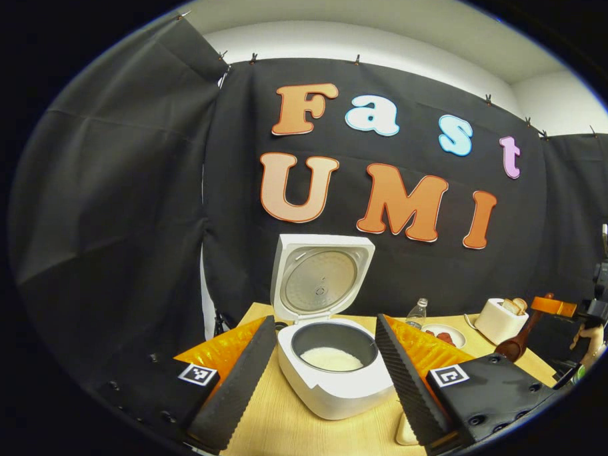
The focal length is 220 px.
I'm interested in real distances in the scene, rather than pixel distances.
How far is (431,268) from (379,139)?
690mm

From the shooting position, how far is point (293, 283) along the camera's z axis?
44.5cm

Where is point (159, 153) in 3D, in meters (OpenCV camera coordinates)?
(-0.538, -0.310, 0.601)

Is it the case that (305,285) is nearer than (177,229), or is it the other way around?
(305,285)

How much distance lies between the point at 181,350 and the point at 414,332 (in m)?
1.127

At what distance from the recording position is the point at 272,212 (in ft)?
2.958

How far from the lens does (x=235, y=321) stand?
1.070 metres

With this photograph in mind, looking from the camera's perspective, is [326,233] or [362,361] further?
[326,233]

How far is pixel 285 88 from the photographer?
80.1cm

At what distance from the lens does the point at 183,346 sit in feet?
2.551

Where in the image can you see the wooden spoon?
(514, 345)

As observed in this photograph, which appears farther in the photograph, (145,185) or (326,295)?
(145,185)

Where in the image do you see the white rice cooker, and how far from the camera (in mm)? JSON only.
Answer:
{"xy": [332, 390], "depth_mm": 236}

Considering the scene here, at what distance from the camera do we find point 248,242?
990 millimetres

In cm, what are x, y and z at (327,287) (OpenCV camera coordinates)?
(5.5, 16.3, 49.4)

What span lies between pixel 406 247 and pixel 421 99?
32.11 inches

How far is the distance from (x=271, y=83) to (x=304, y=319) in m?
1.122

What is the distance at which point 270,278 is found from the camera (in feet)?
3.202

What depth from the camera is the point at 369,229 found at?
0.840m
